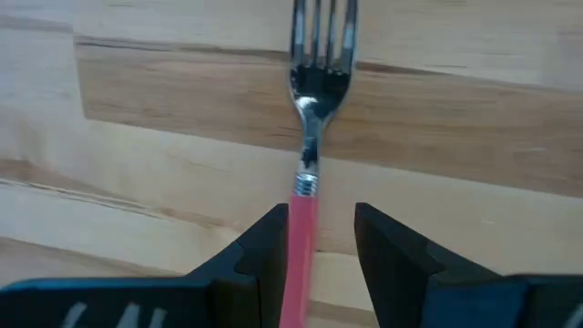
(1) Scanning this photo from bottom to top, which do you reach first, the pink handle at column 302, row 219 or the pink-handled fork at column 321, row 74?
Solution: the pink handle
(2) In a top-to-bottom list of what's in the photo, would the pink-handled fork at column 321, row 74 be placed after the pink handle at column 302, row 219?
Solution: no
